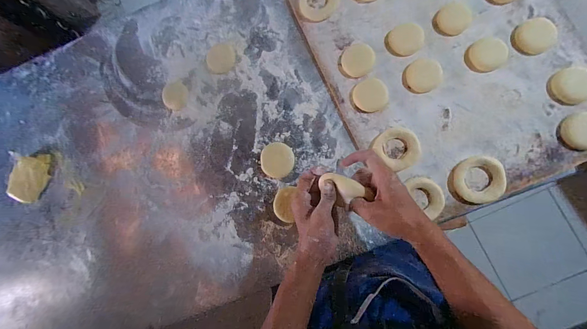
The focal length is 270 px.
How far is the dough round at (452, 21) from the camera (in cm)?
47.9
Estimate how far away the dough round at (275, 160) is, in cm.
50.1
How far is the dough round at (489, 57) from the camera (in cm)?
46.5
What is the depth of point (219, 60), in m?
0.533
